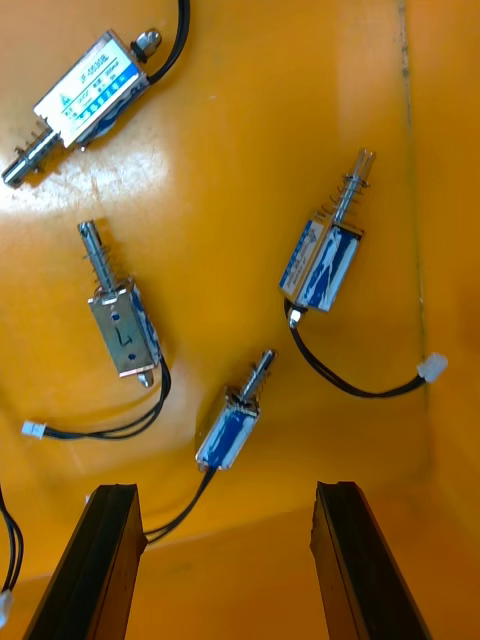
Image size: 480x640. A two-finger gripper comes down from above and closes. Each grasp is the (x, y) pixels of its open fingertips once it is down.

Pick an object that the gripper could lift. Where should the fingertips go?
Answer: [[269, 220], [372, 260]]

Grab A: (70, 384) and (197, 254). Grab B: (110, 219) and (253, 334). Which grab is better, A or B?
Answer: A

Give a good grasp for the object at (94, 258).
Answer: [[83, 344], [191, 328]]

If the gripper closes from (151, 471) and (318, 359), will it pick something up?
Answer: No

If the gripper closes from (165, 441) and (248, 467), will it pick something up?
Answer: Yes

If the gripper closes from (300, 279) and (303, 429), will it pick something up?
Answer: No

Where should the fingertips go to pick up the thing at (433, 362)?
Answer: [[354, 428], [364, 276]]

